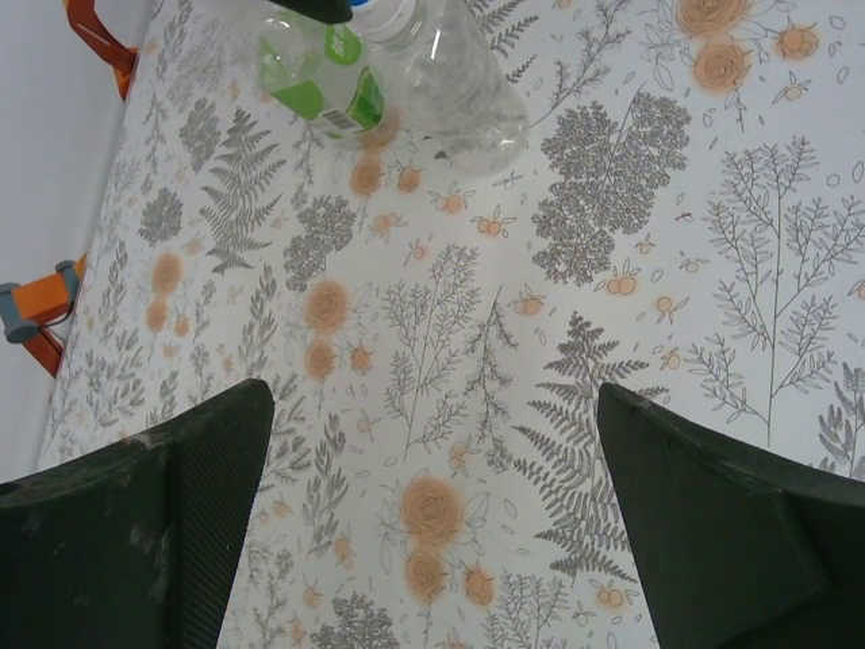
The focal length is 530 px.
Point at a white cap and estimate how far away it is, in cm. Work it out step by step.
Position in the image: (373, 20)
Endpoints: (350, 21), (408, 21)
Span in pixels = 408 − 350 = 58 px
Physical span ≈ 2.7 cm
Distance from the camera = focal length × physical span / span in pixels = 530 × 2.7 / 58 = 24.7 cm
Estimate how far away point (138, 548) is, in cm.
8.1
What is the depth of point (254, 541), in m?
0.42
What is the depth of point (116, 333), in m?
0.53
